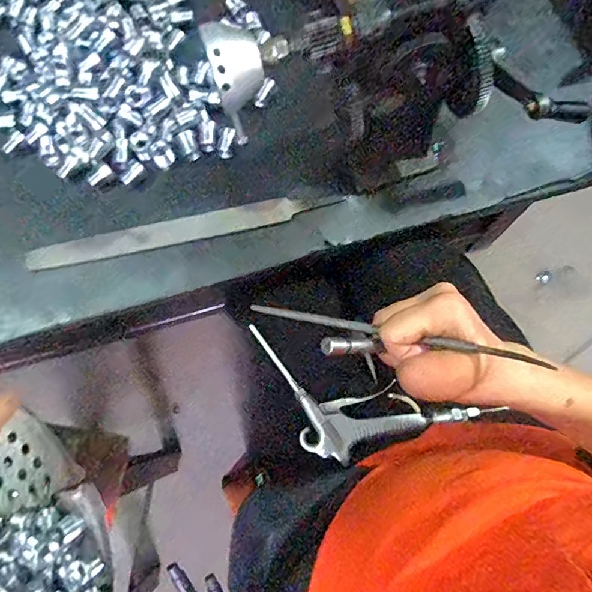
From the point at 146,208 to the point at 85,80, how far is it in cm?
13.4

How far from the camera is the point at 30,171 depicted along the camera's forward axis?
0.459m

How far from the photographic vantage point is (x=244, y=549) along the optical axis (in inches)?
17.30

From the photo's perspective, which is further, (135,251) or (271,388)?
(271,388)

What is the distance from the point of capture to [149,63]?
1.448 ft

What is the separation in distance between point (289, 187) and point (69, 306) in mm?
237

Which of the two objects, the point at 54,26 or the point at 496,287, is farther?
the point at 496,287

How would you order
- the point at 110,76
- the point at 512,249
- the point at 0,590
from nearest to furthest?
the point at 0,590
the point at 110,76
the point at 512,249

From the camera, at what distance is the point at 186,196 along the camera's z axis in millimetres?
460

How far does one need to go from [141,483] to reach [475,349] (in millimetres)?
816

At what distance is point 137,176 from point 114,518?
67.9 centimetres

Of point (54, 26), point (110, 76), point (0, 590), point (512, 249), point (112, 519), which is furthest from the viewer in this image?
point (512, 249)

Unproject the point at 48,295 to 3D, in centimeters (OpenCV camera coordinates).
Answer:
(-23.4, -0.1, 44.4)

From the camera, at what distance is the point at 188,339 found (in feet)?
3.336

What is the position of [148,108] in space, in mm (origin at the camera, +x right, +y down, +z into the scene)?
(-142, -180, 452)

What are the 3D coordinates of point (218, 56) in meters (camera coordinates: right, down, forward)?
(-0.046, -0.144, 0.282)

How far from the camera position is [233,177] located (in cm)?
46.1

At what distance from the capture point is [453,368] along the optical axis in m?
0.286

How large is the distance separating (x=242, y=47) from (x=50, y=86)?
27.9 centimetres

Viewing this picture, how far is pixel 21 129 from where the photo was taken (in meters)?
0.464

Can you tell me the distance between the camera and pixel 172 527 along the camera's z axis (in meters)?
0.906

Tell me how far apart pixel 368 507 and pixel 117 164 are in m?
0.388
